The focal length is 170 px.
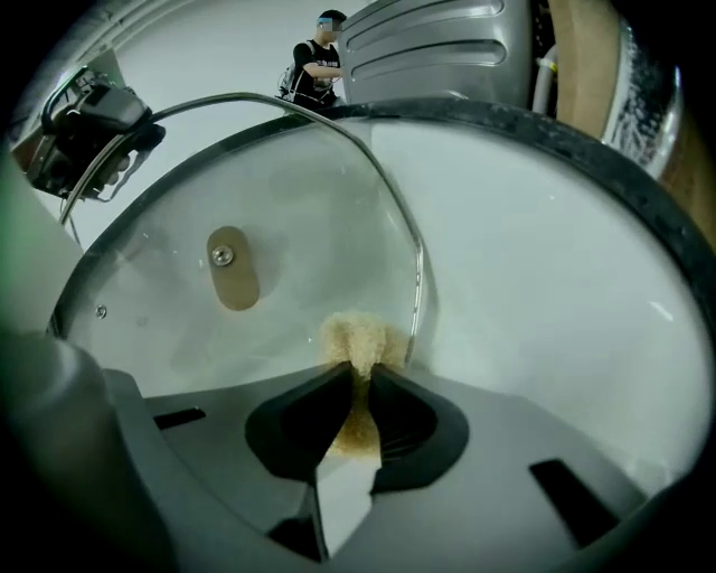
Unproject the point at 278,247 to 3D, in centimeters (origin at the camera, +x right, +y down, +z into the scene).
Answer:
(-7.7, -3.4, 14.9)

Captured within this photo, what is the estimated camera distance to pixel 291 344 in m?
0.14

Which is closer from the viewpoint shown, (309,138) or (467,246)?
(467,246)

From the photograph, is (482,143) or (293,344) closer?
(482,143)

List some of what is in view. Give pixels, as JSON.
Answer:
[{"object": "knob", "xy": [232, 269]}]

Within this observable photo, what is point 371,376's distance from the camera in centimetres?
9.6

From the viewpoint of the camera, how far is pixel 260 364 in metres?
0.13

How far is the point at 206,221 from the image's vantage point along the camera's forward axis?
4.90 inches

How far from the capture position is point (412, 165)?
126 millimetres

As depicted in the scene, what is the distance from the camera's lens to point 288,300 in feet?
0.49

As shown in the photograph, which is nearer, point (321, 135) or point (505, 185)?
point (505, 185)

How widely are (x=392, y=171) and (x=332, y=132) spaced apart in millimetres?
75

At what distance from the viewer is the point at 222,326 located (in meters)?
0.13

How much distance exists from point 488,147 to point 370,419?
0.18m

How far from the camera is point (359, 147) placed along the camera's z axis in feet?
0.50

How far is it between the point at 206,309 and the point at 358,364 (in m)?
0.15

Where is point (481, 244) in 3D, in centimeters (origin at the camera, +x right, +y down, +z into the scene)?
(8.0, -2.6, 9.7)

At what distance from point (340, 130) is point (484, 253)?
177 millimetres
